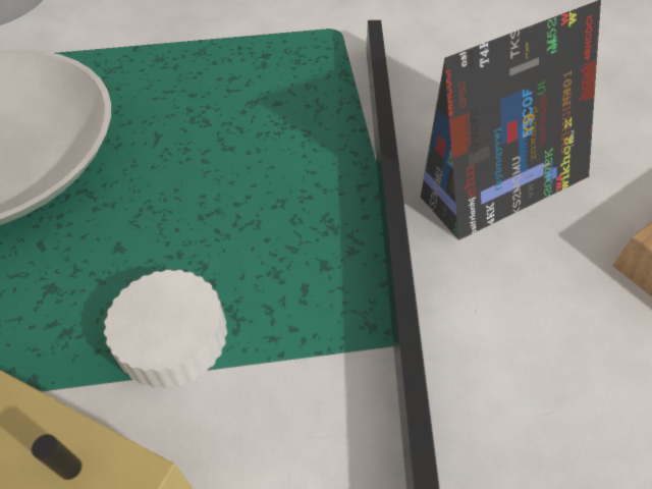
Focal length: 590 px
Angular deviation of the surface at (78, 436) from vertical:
90 degrees
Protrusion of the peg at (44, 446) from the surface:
0.02 m
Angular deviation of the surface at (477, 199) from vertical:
21 degrees
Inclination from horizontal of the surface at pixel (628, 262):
90 degrees
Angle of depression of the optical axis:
53 degrees
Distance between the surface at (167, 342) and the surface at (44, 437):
0.06 m
